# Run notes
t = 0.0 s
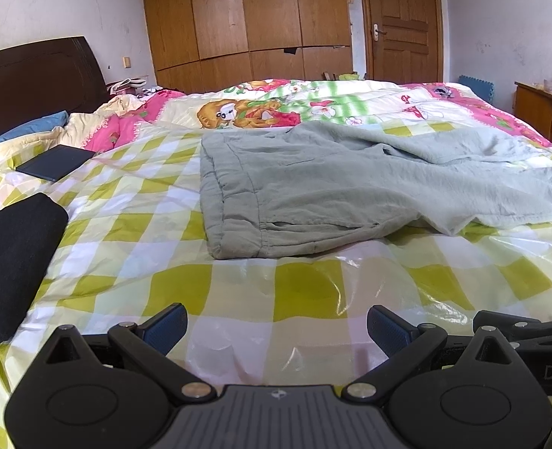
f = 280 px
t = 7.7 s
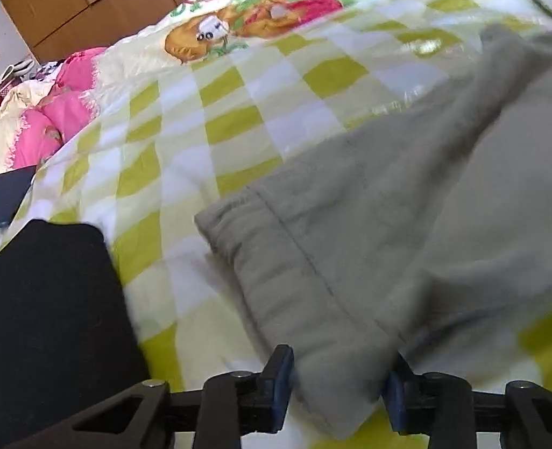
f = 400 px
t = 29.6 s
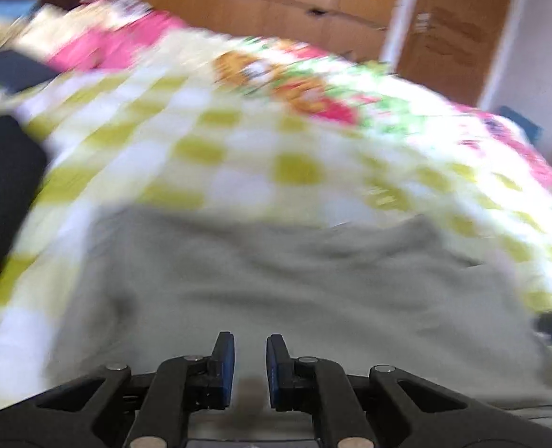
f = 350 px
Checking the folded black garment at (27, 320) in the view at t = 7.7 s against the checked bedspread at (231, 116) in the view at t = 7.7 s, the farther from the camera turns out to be the checked bedspread.
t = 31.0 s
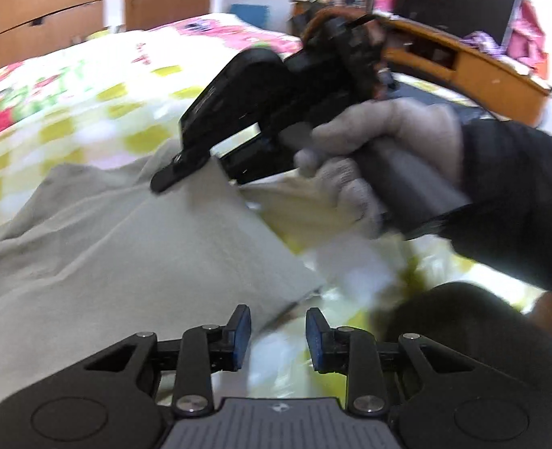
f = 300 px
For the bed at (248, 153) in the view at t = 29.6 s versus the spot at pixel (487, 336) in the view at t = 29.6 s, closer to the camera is the spot at pixel (487, 336) in the view at t = 29.6 s.
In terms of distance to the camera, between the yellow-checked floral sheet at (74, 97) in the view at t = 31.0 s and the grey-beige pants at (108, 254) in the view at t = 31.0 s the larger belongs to the yellow-checked floral sheet.
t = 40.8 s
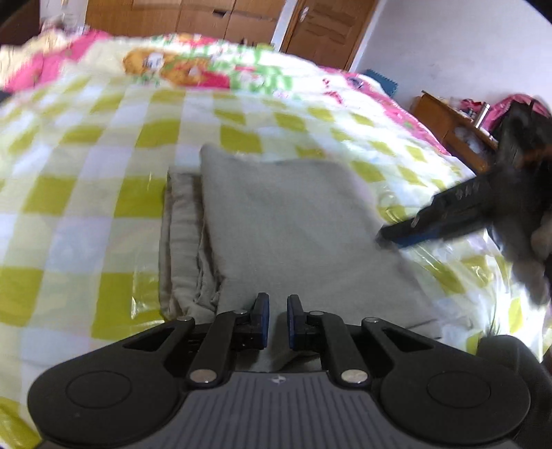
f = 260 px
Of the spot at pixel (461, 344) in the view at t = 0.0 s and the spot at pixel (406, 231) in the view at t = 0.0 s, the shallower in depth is the spot at pixel (461, 344) in the view at t = 0.0 s.
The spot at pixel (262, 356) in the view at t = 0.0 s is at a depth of 167 millimetres.
